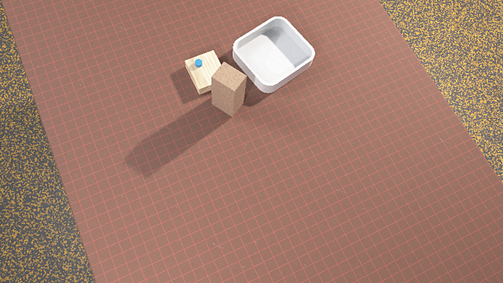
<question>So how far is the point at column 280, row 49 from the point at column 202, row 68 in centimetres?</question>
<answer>15.9</answer>
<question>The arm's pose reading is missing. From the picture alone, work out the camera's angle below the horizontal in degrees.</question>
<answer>68</answer>
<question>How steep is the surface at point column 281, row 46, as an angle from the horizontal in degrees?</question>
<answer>0</answer>
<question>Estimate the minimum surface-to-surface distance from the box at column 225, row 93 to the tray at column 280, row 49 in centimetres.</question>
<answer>4.1</answer>
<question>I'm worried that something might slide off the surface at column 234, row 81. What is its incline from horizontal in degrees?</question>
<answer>0</answer>
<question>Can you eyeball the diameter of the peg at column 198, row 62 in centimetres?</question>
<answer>1.3</answer>
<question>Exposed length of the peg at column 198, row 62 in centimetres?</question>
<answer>0.8</answer>
